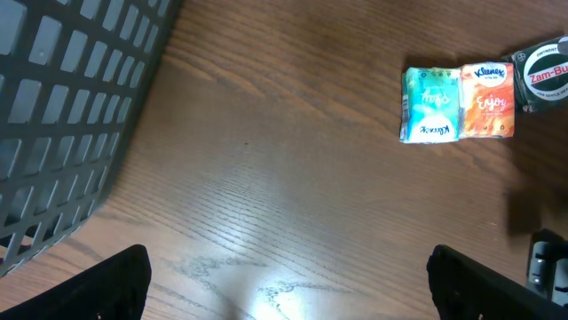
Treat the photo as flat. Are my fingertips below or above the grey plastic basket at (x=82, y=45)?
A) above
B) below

B

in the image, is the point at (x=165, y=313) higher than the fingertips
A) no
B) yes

A

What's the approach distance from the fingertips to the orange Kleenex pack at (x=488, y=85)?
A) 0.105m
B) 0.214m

B

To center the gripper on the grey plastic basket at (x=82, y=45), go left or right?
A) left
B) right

A

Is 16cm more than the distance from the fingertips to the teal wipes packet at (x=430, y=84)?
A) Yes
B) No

B

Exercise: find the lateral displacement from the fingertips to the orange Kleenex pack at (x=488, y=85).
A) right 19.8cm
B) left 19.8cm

A

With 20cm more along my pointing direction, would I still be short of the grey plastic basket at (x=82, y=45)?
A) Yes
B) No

B

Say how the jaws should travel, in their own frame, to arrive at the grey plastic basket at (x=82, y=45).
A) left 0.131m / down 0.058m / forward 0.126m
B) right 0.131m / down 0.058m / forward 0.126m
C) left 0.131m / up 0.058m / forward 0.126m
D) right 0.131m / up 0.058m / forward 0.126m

C

